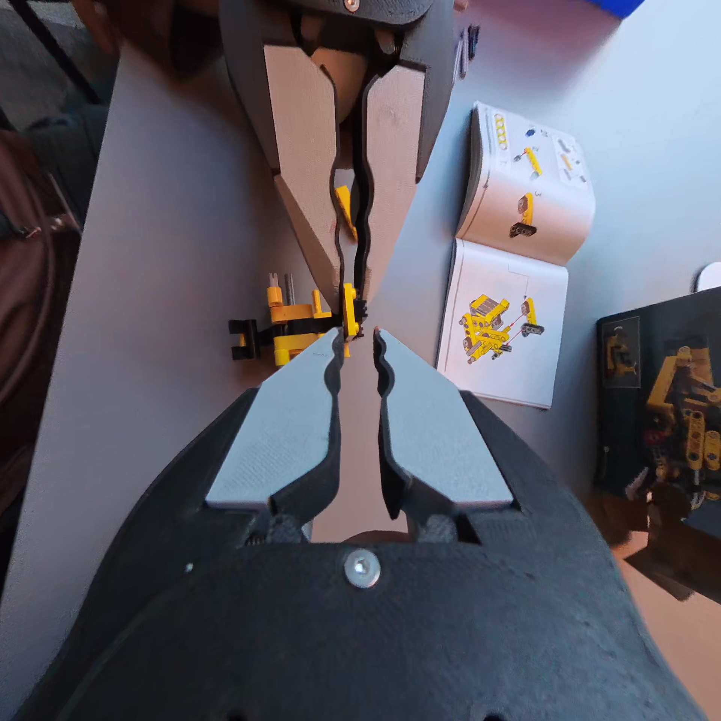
What depth does the camera see point (461, 255) at (centimeters)? Leave out the unit.
23.3
From where this photo was taken, how far away is point (635, 232) (centimeters)? Leave out the unit.
27.4
point (711, 272) further from lens than point (374, 451)
Yes.
What's the camera's distance to point (594, 66) (centimeters)? Leave out the unit.
27.8
depth from camera for point (58, 364)
(in centimeters) Leave out the unit.
18.2
Find the depth of point (68, 44). (in centimeters) Leave out the unit.
85.3
Quick check: how far is point (461, 255) from point (635, 232) (centimeters)? Leave out the unit.
18.0
